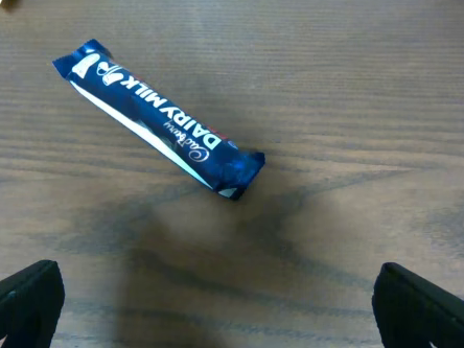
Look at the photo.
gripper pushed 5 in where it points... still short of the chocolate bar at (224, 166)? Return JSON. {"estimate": false}
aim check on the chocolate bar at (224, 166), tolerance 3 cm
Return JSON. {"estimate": true}
